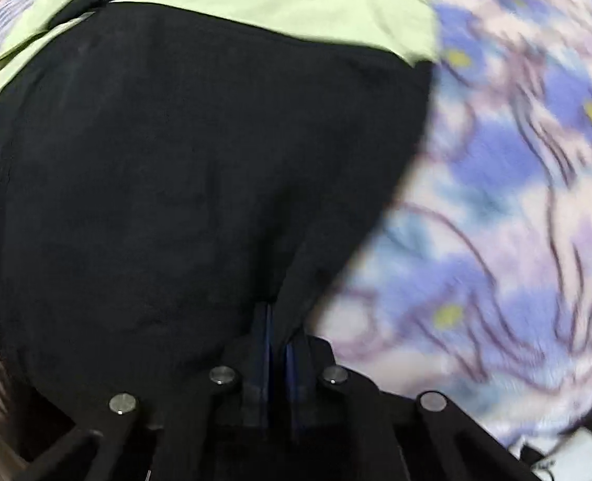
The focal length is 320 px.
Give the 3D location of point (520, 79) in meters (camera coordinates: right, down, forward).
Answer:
(0.114, -0.078, 0.117)

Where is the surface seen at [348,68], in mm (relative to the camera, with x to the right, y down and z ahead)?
(24, -75, 125)

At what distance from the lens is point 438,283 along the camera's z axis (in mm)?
103

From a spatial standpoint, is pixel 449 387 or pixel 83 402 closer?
pixel 449 387

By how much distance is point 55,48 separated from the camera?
0.619 feet

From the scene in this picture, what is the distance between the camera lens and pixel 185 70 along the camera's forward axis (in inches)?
5.55

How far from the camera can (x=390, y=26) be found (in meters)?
0.13

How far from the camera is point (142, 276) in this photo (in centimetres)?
12.4

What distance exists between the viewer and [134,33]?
15.9cm

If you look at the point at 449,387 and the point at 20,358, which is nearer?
the point at 449,387

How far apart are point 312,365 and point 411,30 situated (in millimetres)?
158

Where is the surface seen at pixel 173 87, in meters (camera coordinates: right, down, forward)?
(-0.061, -0.076, 0.140)

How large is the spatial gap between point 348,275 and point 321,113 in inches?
2.53

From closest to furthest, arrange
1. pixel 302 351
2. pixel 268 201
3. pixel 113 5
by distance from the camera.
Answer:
pixel 302 351 → pixel 268 201 → pixel 113 5

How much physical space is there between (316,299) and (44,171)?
0.17m

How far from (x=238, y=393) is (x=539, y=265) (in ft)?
0.37

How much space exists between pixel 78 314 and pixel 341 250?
0.413 ft

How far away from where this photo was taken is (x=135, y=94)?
14.3cm

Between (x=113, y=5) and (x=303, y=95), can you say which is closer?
(x=303, y=95)

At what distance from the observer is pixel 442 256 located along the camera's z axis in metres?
0.10

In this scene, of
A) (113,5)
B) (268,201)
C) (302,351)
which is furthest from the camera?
(113,5)

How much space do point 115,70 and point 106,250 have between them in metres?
0.11

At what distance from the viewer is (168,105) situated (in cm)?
13.8
